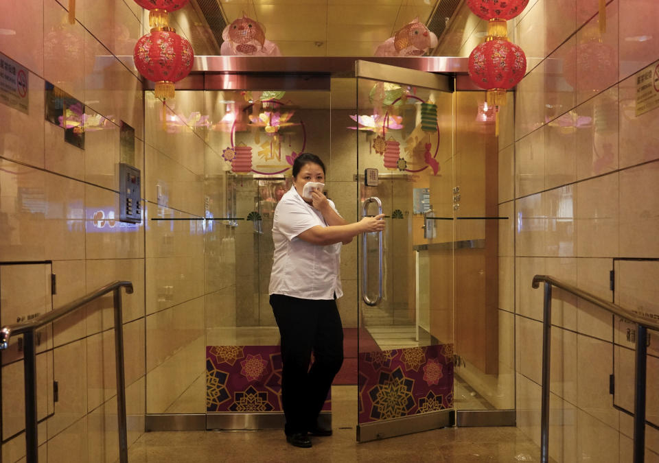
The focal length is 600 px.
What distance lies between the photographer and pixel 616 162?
2.37m

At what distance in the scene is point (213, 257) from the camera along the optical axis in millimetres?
3684

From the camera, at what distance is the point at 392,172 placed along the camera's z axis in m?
3.46

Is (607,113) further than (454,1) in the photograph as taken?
No

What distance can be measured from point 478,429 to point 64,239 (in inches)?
101

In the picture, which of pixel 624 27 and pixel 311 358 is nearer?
pixel 624 27

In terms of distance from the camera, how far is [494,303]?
375 cm

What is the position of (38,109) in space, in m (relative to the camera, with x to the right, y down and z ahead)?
(-1.07, -0.45, 2.21)

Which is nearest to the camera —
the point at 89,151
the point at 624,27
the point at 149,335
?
the point at 624,27

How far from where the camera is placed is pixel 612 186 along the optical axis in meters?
2.40

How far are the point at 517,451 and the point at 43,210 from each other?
262cm

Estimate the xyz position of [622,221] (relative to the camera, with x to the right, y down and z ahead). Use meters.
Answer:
(1.14, -0.04, 2.32)

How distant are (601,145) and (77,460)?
2.57 m

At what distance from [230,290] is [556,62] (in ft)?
7.31

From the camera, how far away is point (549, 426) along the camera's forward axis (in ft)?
10.2

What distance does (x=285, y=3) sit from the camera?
396 centimetres

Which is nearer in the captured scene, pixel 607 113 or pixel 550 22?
pixel 607 113

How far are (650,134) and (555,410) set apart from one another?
152cm

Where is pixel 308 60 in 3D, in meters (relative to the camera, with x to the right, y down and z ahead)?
(-0.13, -1.04, 3.65)

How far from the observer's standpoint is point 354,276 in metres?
5.26

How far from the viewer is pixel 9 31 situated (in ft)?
6.52

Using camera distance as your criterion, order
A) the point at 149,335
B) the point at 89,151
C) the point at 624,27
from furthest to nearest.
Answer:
1. the point at 149,335
2. the point at 89,151
3. the point at 624,27

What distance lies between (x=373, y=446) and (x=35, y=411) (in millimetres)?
1951
